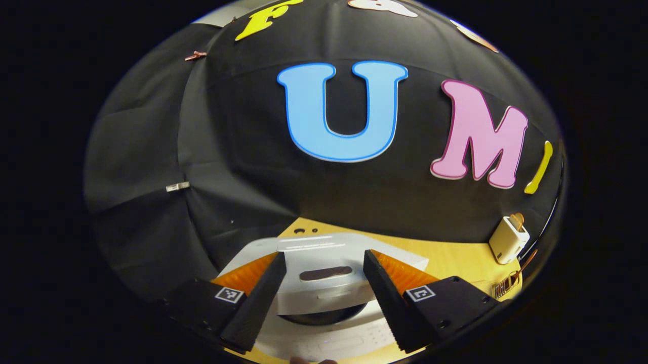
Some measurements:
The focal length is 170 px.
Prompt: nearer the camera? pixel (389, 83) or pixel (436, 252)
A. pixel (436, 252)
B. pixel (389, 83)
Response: B. pixel (389, 83)

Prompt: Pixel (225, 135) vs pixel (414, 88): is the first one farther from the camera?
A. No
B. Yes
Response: B. Yes

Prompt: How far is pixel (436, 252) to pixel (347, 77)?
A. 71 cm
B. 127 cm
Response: A. 71 cm

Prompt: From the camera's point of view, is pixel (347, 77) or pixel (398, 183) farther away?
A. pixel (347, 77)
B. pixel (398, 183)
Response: B. pixel (398, 183)

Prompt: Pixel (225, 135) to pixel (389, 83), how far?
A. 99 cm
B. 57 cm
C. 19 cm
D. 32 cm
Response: B. 57 cm

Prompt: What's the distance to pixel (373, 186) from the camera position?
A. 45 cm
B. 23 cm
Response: A. 45 cm

